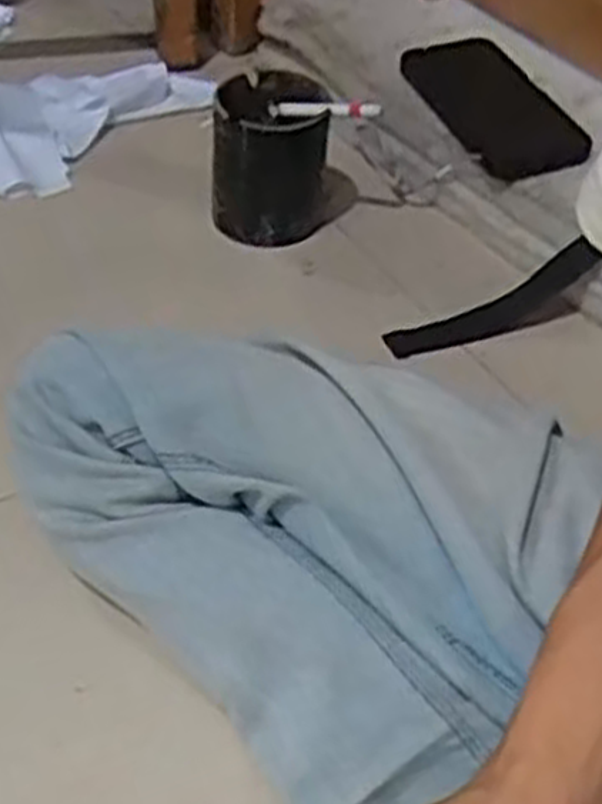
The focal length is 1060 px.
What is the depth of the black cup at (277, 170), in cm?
78.4
